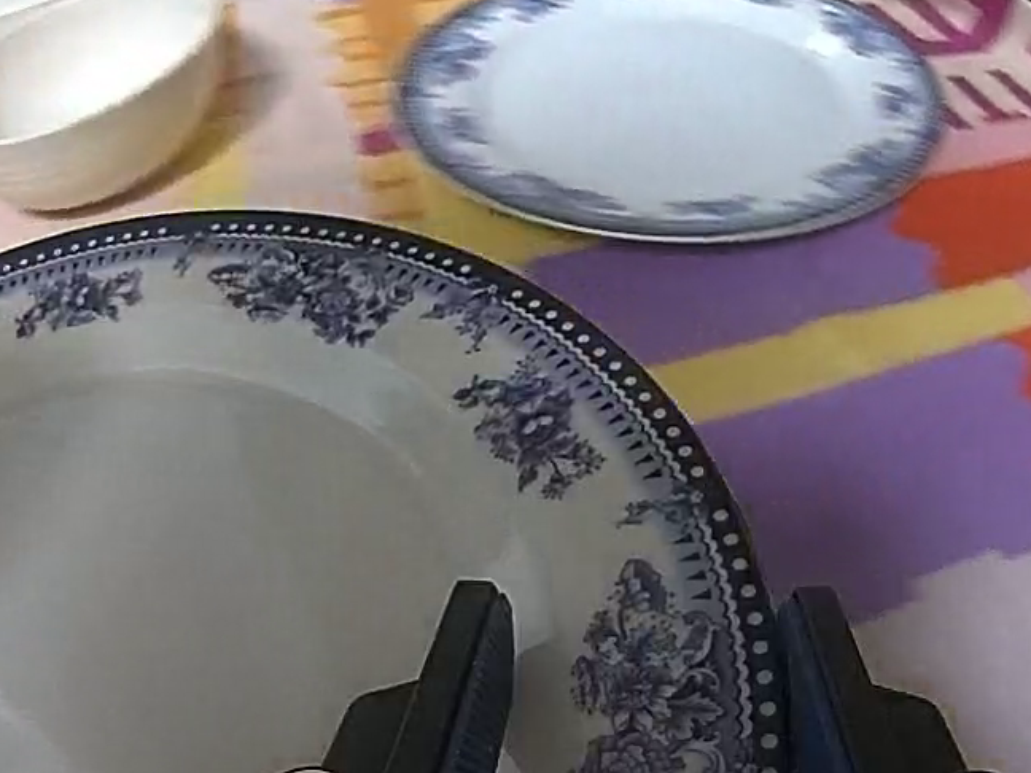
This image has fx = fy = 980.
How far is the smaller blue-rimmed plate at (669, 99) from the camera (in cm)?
38.6
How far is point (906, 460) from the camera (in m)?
0.260
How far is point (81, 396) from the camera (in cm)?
16.2
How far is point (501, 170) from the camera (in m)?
0.337
